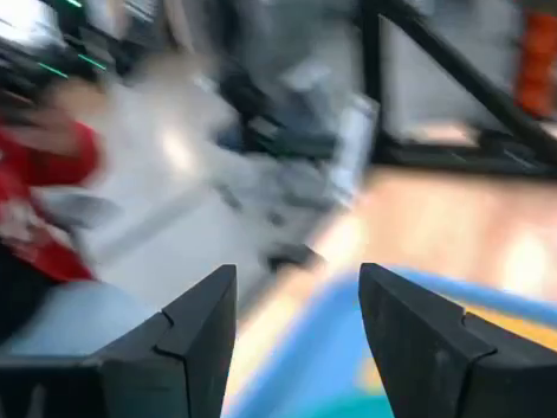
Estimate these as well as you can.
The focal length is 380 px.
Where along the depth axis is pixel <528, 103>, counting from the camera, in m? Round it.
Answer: Pixel <528, 103> sits about 2.09 m away.
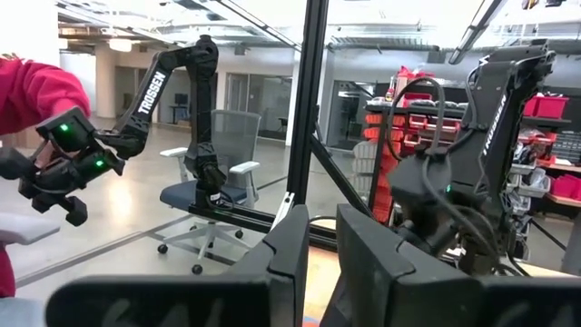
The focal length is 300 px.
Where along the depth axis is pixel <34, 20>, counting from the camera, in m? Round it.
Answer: Pixel <34, 20> sits about 4.26 m away.
